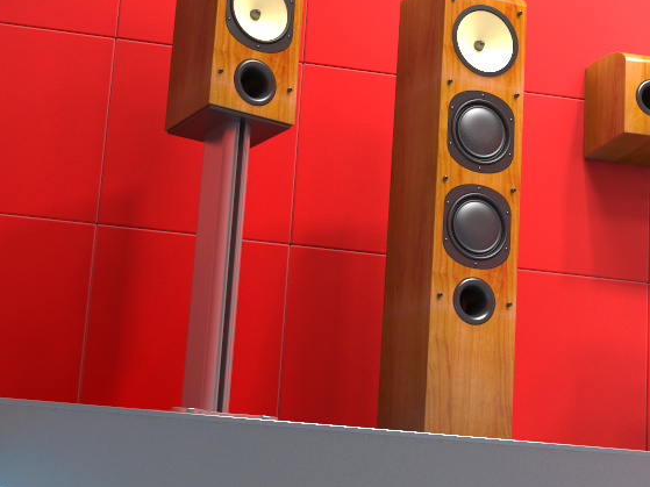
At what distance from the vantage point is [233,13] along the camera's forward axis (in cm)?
217

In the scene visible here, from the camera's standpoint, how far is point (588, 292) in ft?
9.32

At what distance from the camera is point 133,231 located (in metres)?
2.61

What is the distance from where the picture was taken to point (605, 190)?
2.91 m

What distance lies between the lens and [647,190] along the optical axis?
2940 millimetres

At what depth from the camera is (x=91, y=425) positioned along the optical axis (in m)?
1.73

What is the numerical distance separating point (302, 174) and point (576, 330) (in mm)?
846

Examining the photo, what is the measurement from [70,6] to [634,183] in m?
1.60

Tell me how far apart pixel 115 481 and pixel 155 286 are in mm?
925

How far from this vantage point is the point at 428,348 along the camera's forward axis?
6.95ft

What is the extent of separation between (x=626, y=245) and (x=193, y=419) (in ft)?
5.15

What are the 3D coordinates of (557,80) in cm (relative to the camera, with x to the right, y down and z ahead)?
(64, -45, 295)

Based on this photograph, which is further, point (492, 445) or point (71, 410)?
point (492, 445)

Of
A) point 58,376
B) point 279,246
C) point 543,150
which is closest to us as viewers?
point 58,376

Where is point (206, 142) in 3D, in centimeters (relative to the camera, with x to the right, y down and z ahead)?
(-26, -22, 226)

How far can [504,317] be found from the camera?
220 centimetres

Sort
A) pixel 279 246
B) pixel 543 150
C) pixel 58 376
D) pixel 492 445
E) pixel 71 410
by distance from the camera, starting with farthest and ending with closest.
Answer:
pixel 543 150
pixel 279 246
pixel 58 376
pixel 492 445
pixel 71 410

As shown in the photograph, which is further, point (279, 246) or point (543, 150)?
point (543, 150)

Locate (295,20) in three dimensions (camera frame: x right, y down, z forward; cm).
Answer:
(-6, -48, 226)

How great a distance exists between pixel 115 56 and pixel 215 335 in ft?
3.16

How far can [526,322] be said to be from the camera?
279cm

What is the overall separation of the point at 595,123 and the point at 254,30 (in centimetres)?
111
